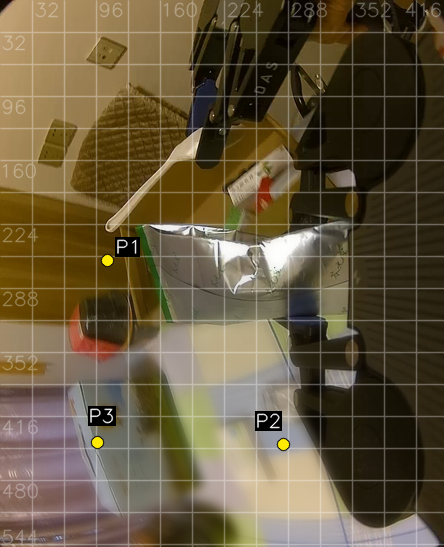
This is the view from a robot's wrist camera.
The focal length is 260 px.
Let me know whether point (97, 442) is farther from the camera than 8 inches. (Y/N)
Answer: Y.
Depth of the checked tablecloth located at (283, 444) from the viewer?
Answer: 12.5 inches.
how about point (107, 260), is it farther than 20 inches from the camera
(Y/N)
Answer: Y.
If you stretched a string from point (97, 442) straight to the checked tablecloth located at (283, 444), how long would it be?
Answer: 12.2 inches.
